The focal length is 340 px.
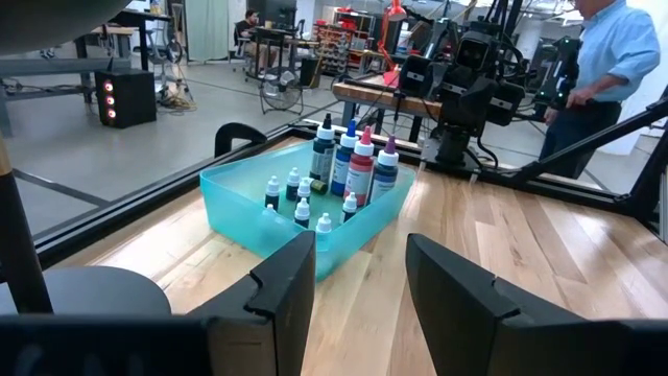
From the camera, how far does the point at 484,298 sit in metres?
0.065

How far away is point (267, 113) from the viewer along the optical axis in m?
4.386

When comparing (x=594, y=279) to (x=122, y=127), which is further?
(x=122, y=127)

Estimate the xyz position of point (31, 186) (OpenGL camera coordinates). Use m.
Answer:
(-1.872, 0.030, -2.054)

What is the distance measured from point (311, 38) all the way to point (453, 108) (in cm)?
413.0

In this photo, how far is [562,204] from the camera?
66.5 cm

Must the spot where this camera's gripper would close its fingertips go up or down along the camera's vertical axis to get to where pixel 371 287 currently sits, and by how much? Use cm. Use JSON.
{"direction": "down", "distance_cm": 8.1}

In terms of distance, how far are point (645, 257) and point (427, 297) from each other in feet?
1.988

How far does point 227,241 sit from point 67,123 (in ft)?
12.136

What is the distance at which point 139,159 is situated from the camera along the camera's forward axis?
8.544 ft

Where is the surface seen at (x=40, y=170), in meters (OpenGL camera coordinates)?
(-1.969, 0.136, -2.222)

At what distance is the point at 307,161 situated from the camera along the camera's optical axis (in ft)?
2.001

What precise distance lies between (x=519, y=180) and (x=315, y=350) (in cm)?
62.5

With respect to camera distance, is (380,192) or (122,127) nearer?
(380,192)

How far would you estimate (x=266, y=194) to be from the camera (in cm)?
47.2

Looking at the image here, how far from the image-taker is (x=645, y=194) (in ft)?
2.169

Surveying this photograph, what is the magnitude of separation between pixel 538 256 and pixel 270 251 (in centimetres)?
35.9

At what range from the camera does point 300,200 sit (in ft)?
1.537

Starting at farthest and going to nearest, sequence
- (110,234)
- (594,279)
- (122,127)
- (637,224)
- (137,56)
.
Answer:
(137,56) → (122,127) → (637,224) → (594,279) → (110,234)

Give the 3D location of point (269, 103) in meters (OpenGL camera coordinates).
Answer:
(-0.855, 1.121, -4.338)

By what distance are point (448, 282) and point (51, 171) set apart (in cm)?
289.0

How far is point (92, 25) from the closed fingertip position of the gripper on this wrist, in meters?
0.175

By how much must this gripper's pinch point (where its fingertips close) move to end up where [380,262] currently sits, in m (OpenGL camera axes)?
(0.041, -0.064, -0.285)

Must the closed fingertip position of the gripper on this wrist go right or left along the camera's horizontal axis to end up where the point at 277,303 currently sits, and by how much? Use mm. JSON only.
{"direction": "left", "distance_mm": 21}

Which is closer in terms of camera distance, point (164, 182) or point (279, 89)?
point (164, 182)

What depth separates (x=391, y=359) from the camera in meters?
0.273

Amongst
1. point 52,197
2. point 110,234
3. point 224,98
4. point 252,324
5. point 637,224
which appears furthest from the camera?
point 224,98
